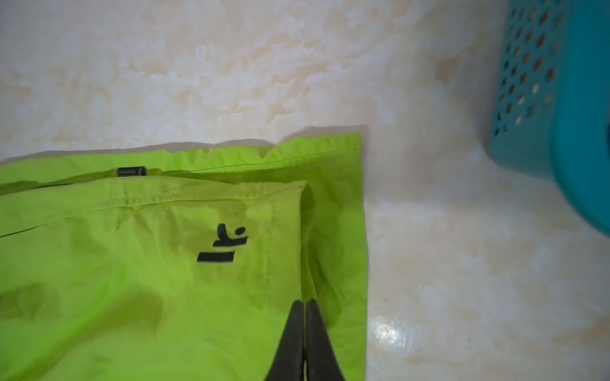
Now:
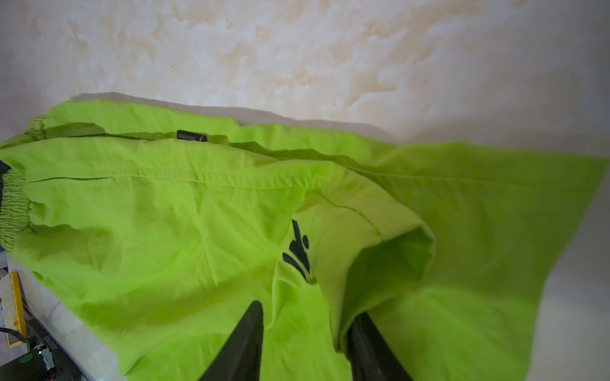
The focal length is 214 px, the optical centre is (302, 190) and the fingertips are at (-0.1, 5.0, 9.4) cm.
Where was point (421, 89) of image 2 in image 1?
[307, 110]
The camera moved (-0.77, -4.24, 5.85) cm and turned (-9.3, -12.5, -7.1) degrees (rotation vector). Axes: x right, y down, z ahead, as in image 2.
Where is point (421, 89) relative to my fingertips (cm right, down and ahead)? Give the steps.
Match in image 1: (307, 110)
Lens distortion: small
Without the rotation = (307, 110) rotated by (9.3, 12.5, 7.1) degrees = (371, 68)
Parallax in x = 371 − 421 = -50 px
Pixels from centre = 371 − 302 = 69 px
Depth = (focal length × move right − pixels from centre × move ahead) ÷ parallax = (214 × (-0.77) − 69 × 5.85) ÷ (-50) = (-164.78 − 403.65) ÷ (-50) = -568.43 ÷ (-50) = 11.4 cm
Right of the camera ≈ 6.4 cm
Down from the camera ≈ -5.1 cm
Offset = (right, down, depth) − fingertips = (6.4, -5.1, 11.4) − (-0.1, 5.0, 9.4) = (6.5, -10.1, 2.0) cm
Between the fingers? no
